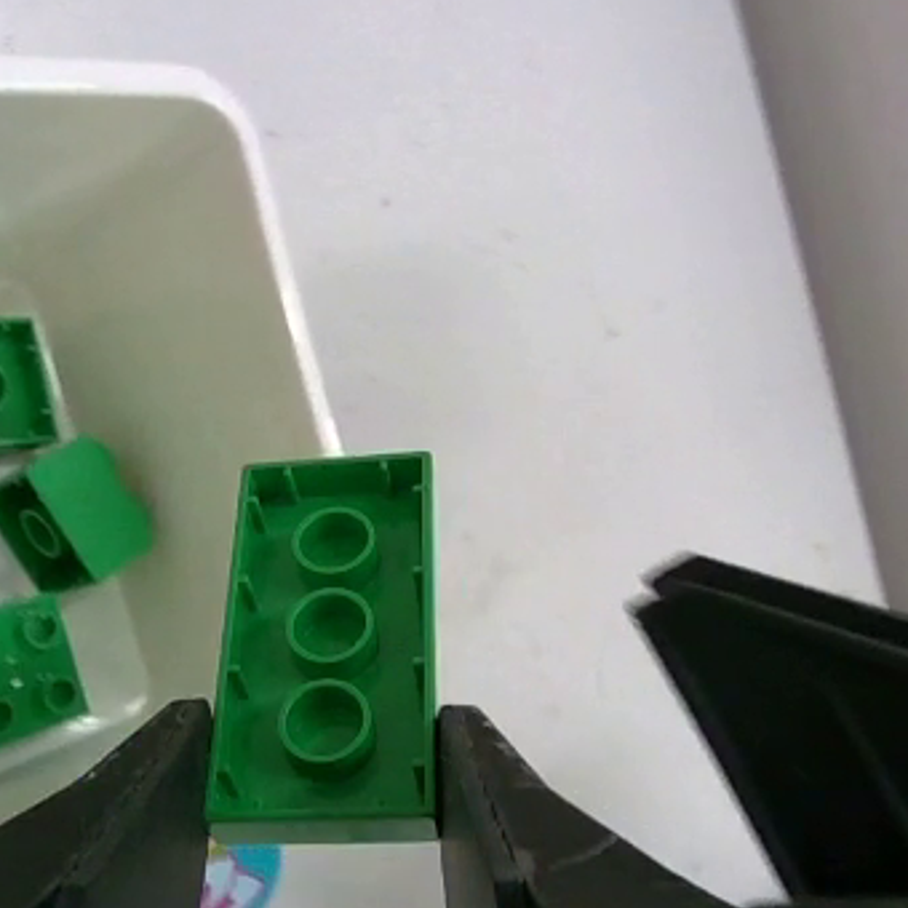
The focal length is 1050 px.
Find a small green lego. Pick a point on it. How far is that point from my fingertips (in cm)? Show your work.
Where the fingertips would meet: at (341, 727), depth ≈ 14.9 cm
Small green lego: at (70, 519), depth ≈ 24.1 cm
Forward = object depth - fingertip depth = 24.1 - 14.9 = 9.2 cm
Right of the fingertips ≈ -6.6 cm
Down from the fingertips ≈ -3.8 cm
Total distance = sqrt(forward^2 + right^2 + down^2) = sqrt(9.2^2 + (-6.6)^2 + (-3.8)^2) = 11.9 cm
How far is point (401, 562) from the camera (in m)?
0.159
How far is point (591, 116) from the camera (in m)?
0.438
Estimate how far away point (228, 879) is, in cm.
26.5
